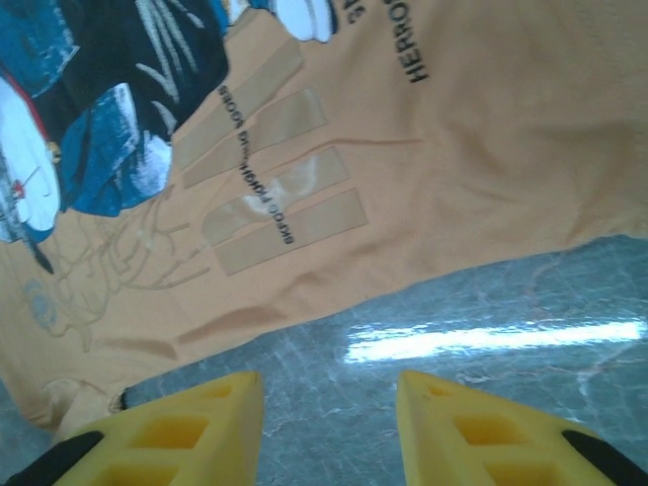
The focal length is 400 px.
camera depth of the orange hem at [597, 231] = 5.5 inches
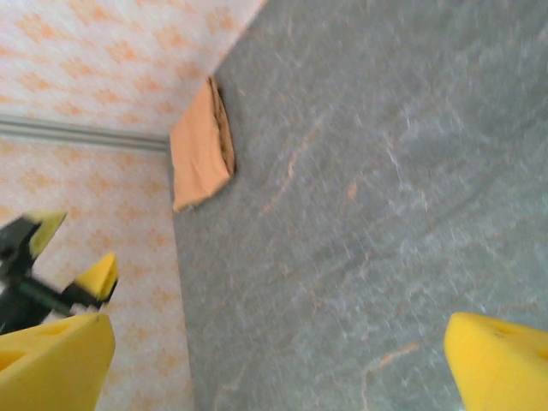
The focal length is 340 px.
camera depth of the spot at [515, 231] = 10.0 inches
